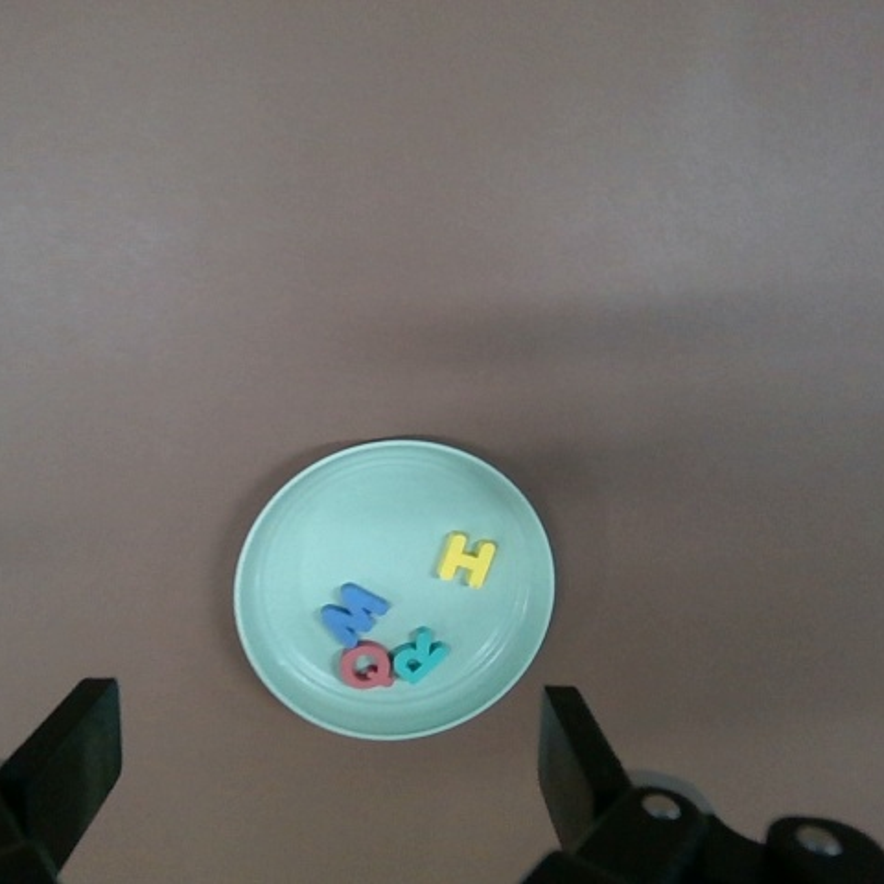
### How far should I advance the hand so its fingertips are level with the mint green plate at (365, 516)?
29.1 cm in the pointing direction.

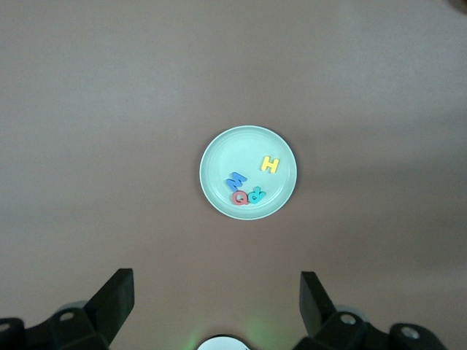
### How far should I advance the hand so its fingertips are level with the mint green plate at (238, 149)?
43.8 cm in the pointing direction.

